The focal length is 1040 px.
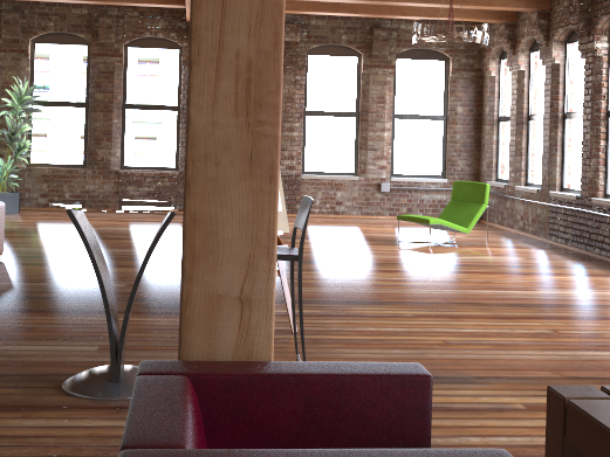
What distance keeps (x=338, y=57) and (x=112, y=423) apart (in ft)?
42.5

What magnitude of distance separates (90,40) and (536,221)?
7.49m

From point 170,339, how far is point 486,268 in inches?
199

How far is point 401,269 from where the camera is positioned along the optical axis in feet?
34.3

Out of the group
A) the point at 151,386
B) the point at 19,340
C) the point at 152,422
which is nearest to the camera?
the point at 152,422

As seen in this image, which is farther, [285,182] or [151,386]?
[285,182]

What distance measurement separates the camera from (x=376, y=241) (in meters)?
13.3

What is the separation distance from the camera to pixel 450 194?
17245mm

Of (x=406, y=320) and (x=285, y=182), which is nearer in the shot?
(x=406, y=320)

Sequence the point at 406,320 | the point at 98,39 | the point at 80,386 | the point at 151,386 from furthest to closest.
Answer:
the point at 98,39
the point at 406,320
the point at 80,386
the point at 151,386

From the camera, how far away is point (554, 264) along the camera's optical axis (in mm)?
11308

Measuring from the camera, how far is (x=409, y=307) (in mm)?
8071

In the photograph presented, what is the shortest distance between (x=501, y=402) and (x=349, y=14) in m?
10.5

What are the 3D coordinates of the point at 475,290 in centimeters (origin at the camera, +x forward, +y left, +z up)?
(914, -149, -54)

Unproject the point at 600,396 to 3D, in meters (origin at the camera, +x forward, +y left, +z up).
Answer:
(3.08, -0.86, -0.49)

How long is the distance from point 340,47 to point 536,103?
12.0 ft

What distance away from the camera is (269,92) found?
10.5 ft

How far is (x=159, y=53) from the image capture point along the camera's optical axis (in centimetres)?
1669

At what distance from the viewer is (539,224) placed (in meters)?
14.3

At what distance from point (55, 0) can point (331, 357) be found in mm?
9959

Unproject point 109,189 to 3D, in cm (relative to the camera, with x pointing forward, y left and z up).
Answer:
(1662, 312, 62)

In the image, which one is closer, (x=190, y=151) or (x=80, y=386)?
(x=190, y=151)

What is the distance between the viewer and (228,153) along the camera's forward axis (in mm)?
3194
